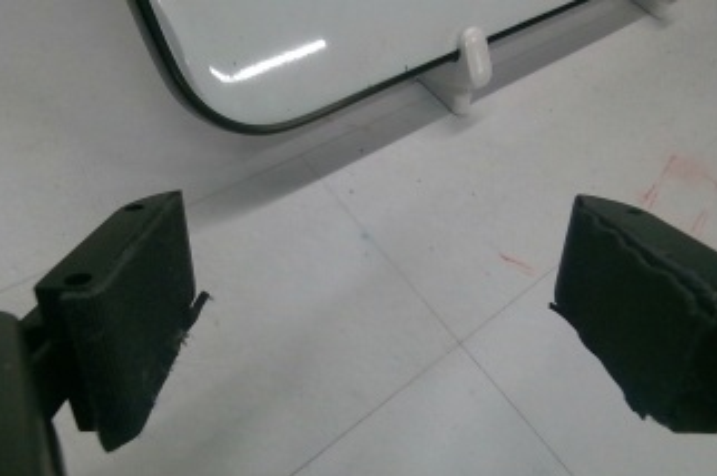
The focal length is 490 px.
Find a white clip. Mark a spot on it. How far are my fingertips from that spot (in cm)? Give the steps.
Where the fingertips would meet: at (368, 246), depth ≈ 10.8 cm
White clip: at (459, 76), depth ≈ 19.8 cm
Ahead = object depth - fingertip depth = 19.8 - 10.8 = 9.0 cm
Right of the fingertips ≈ 4.1 cm
Down from the fingertips ≈ -7.4 cm
Straight-line distance = √(ahead² + right² + down²) = √(9.0² + 4.1² + (-7.4)²) = 12.4 cm
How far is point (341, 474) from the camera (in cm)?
13.6
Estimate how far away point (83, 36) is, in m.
0.20
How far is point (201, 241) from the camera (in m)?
0.17
